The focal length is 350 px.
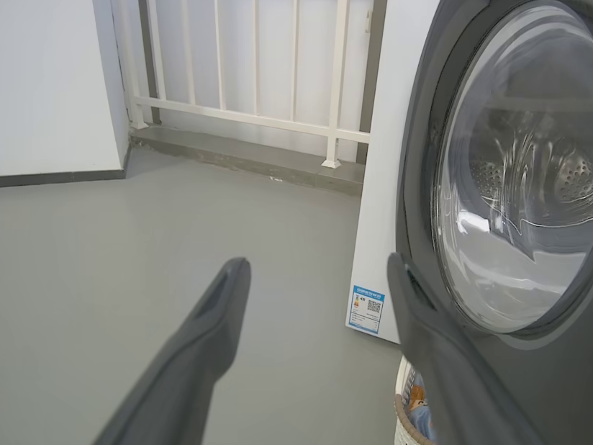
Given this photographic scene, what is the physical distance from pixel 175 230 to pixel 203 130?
2.645 feet

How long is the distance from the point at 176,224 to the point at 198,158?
571 millimetres

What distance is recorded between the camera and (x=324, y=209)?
127.3cm

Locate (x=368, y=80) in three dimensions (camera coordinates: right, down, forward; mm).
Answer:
(235, -469, 1151)

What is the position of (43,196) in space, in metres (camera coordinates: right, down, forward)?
(-0.877, -0.090, 1.313)

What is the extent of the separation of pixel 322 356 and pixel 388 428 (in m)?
0.17

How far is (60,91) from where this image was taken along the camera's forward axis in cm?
123.1

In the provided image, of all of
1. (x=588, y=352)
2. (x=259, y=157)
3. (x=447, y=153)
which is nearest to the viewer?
(x=588, y=352)

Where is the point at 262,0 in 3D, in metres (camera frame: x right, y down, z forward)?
(-0.127, -0.818, 1.293)

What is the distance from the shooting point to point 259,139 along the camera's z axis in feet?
5.39

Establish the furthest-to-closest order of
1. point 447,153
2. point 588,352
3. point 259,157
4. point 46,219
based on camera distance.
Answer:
point 259,157, point 46,219, point 447,153, point 588,352

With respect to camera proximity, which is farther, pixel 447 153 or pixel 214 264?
pixel 214 264

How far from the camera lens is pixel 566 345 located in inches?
7.75

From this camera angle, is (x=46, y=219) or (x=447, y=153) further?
(x=46, y=219)

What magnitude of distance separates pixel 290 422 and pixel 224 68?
135.5 cm

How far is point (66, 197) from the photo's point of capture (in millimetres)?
1317

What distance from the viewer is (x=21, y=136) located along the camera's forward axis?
4.145 ft

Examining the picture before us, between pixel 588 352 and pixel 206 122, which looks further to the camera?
pixel 206 122

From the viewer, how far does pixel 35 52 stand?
115.8 centimetres

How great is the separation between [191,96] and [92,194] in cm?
59.8

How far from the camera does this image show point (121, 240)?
3.524 feet

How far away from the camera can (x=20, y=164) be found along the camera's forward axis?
4.278 feet

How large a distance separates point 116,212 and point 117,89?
2.049 feet
